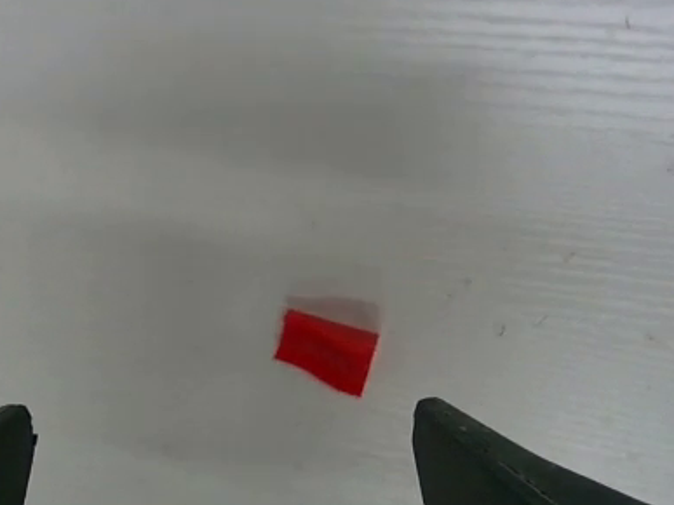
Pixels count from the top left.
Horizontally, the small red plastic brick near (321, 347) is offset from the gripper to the right.
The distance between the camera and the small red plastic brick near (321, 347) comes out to 9 inches.
